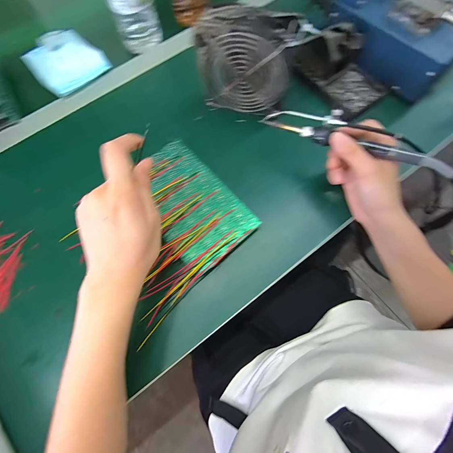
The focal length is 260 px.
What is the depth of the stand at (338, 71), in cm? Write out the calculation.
Edge pixels: (319, 30), (359, 115)
Actual size ≈ 13.4 cm
Apparent size = √((359 − 319)² + (115 − 30)²) = 94 px
Depth = focal length × actual size / apparent size = 260 × 13.4 / 94 = 37.1 cm
